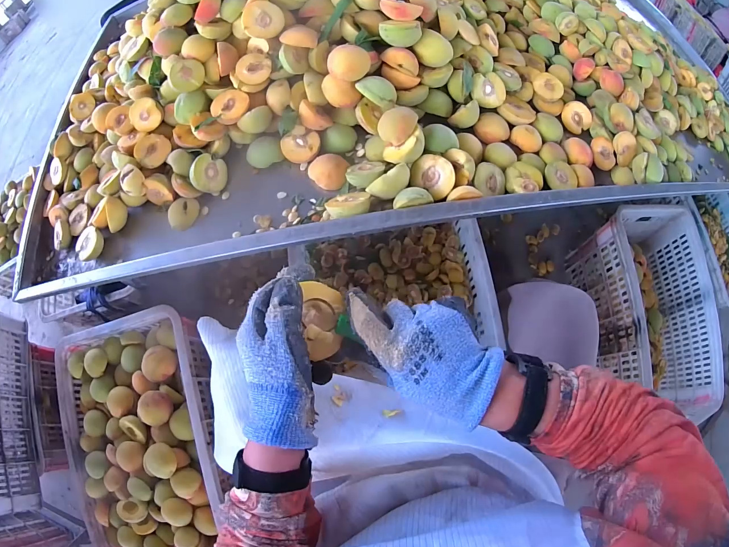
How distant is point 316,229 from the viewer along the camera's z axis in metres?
0.441

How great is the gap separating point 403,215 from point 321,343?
23.5cm

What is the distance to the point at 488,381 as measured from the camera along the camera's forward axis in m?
0.245

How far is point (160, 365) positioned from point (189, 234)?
9.90 inches

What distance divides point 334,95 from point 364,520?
544 mm

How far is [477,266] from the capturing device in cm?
63.6

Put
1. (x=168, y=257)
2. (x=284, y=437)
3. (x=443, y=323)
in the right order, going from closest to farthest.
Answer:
(x=284, y=437) < (x=443, y=323) < (x=168, y=257)

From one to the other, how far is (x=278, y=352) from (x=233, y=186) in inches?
15.21

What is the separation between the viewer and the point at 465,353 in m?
0.257

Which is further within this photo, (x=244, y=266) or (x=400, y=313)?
(x=244, y=266)

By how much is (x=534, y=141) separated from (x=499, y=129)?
0.064 meters

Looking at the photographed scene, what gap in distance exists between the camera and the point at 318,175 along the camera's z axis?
0.502 m

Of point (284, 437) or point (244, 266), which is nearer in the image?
point (284, 437)

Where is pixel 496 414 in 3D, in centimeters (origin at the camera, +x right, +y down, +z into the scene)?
(10.6, 10.6, 24.3)

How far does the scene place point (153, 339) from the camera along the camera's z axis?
1.908ft

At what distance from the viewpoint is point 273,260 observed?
0.896 m

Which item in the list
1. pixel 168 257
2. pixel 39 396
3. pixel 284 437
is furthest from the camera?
pixel 39 396

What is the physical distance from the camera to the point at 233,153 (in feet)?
1.814

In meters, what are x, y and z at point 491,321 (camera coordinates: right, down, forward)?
(0.229, 0.083, 0.593)

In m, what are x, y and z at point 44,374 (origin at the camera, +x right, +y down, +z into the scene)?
(-0.749, 0.242, 0.545)

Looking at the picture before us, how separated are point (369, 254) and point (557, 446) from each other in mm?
549

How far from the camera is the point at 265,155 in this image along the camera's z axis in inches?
20.32
